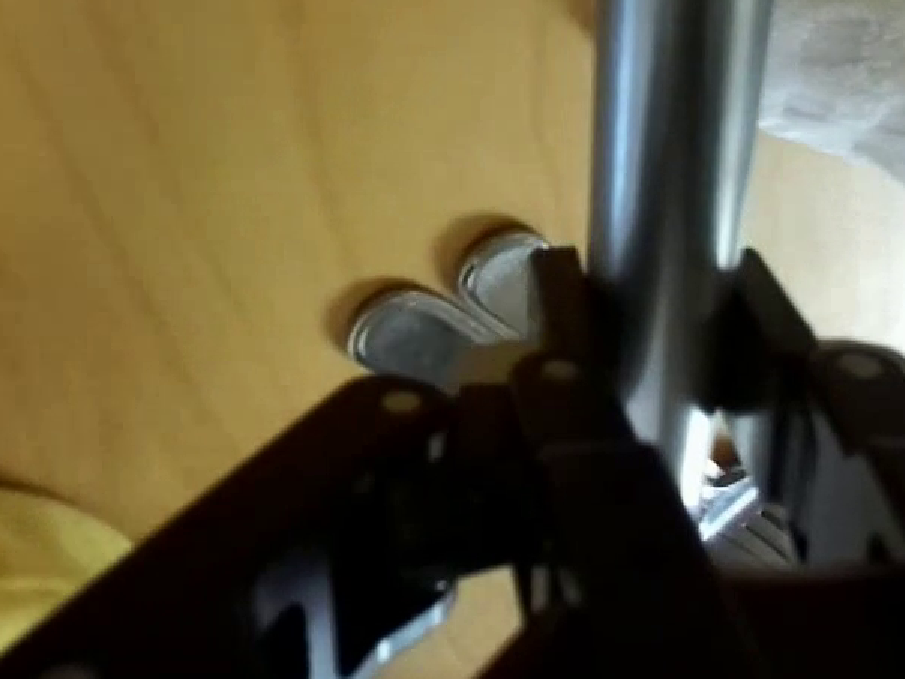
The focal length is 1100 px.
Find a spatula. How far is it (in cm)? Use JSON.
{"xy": [692, 17], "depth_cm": 12.3}
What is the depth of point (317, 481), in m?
0.106
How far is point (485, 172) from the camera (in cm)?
23.2
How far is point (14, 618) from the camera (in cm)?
20.0
